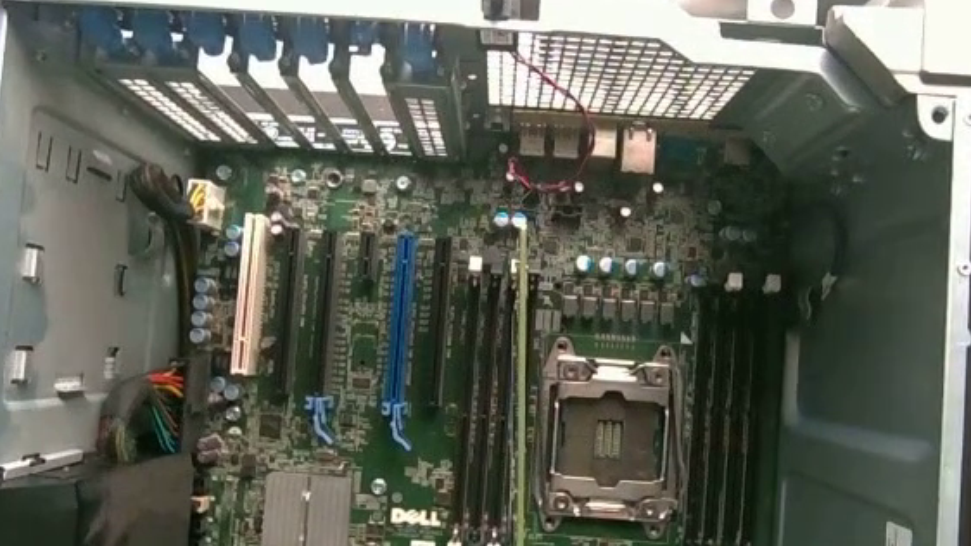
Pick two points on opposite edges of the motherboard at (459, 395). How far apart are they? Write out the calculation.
Actual size ~ 29.8 cm
Edge pixels: (212, 392), (768, 400)
Apparent size = sqrt((768 - 212)**2 + (400 - 392)**2) = 556 px
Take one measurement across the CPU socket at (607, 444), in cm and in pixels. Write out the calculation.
Actual size ~ 8.4 cm
Edge pixels: (605, 519), (611, 360)
Apparent size = sqrt((611 - 605)**2 + (519 - 360)**2) = 159 px
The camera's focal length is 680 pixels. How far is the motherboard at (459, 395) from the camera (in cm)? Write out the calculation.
Distance from the camera = focal length * actual size / apparent size = 680 * 29.8 / 556 = 36.4 cm
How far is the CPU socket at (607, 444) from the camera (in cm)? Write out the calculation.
Distance from the camera = focal length * actual size / apparent size = 680 * 8.4 / 159 = 35.9 cm
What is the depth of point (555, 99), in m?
0.326
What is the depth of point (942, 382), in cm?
23.3
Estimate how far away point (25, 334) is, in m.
0.254
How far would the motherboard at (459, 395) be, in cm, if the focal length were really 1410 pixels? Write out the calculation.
Distance from the camera = focal length * actual size / apparent size = 1410 * 29.8 / 556 = 75.6 cm
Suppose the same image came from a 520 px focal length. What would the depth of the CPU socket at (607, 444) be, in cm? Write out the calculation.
Distance from the camera = focal length * actual size / apparent size = 520 * 8.4 / 159 = 27.5 cm
